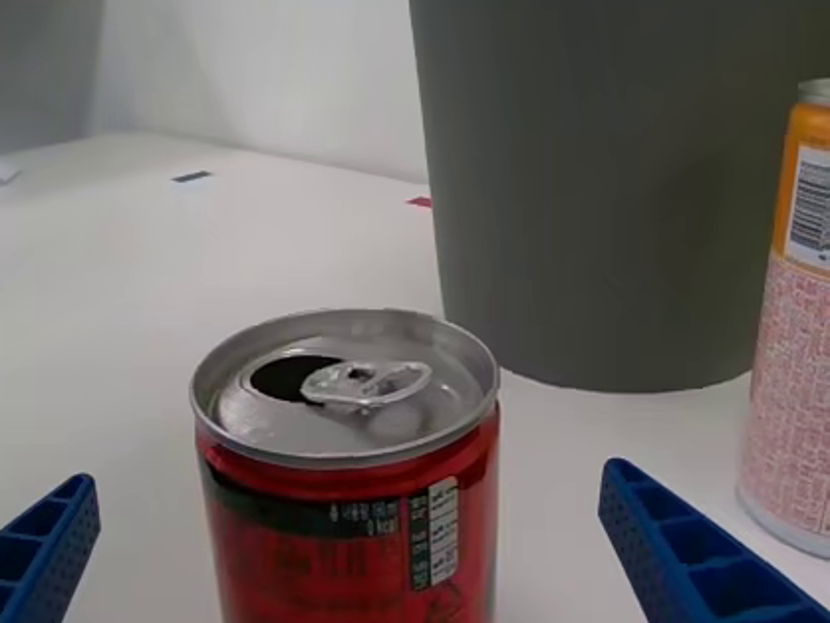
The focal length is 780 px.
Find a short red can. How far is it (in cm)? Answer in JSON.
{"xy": [354, 598], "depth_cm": 11.7}
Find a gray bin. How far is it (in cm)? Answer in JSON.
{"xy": [612, 64], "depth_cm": 26.5}
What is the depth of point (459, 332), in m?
0.141
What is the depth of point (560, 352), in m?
0.319
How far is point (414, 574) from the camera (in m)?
0.117
